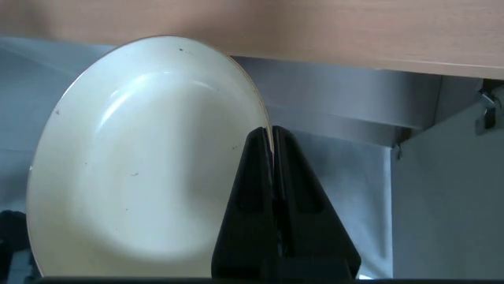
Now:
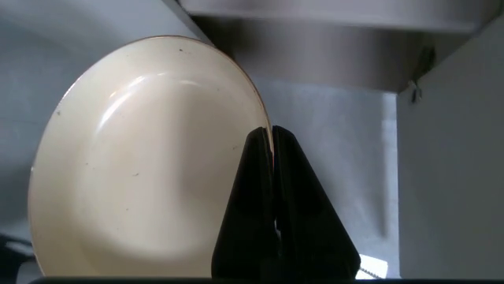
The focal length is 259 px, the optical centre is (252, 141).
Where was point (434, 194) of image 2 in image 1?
[406, 228]
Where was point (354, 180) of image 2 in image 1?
[359, 210]
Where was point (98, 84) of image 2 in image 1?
moved
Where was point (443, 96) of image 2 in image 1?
[410, 163]
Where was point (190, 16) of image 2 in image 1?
hidden
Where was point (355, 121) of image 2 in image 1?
[360, 164]
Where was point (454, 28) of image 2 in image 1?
[410, 128]
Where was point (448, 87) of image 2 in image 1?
[412, 158]
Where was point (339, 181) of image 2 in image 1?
[347, 210]
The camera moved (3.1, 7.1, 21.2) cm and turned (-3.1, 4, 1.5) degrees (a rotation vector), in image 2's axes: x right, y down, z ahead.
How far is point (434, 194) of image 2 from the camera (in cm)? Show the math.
In image 1: (406, 228)
Lens distortion: small
Corrected for the turn = (406, 228) rotated by (3.1, -4, -1.5) degrees = (382, 206)
Shift in x = 382 − 434 = -52 px
Pixels from centre = 382 − 252 = 130 px
Depth = (focal length × move right − pixels from centre × move ahead) / shift = (259 × 3.1 − 130 × 21.2) / (-52) = (802.9 − 2756) / (-52) = -1953.1 / (-52) = 37.6 cm
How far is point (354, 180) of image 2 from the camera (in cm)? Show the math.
In image 1: (359, 210)
Lens distortion: small
Corrected for the turn = (359, 210) rotated by (3.1, -4, -1.5) degrees = (339, 191)
Shift in x = 339 − 354 = -15 px
Pixels from centre = 339 − 252 = 87 px
Depth = (focal length × move right − pixels from centre × move ahead) / shift = (259 × 3.1 − 87 × 21.2) / (-15) = (802.9 − 1844.4) / (-15) = -1041.5 / (-15) = 69.4 cm
